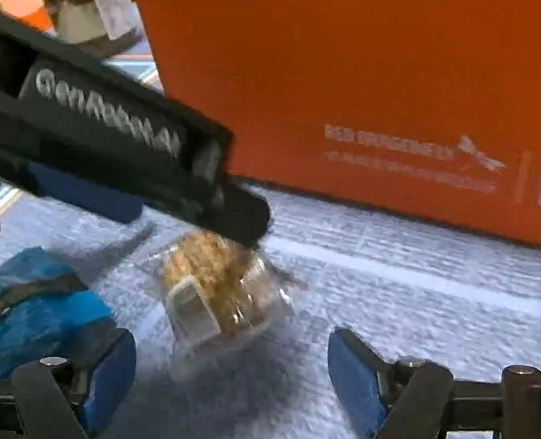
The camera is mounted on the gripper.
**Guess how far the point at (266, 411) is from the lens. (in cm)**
15.2 cm

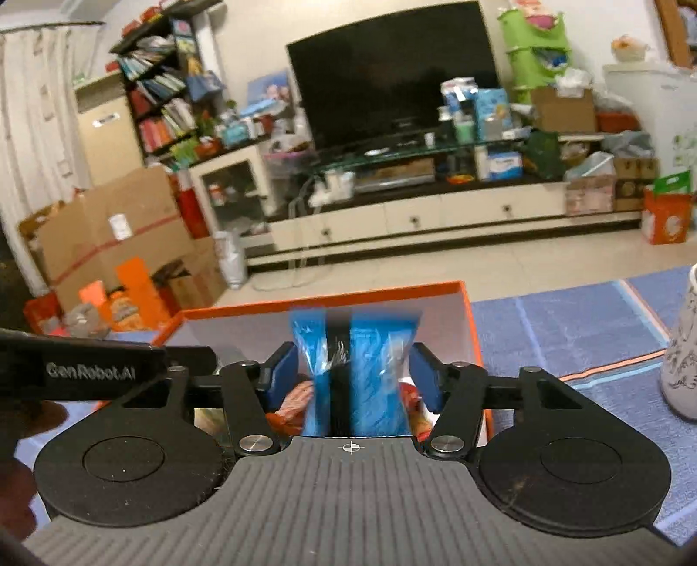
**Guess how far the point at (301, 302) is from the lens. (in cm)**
27.5 cm

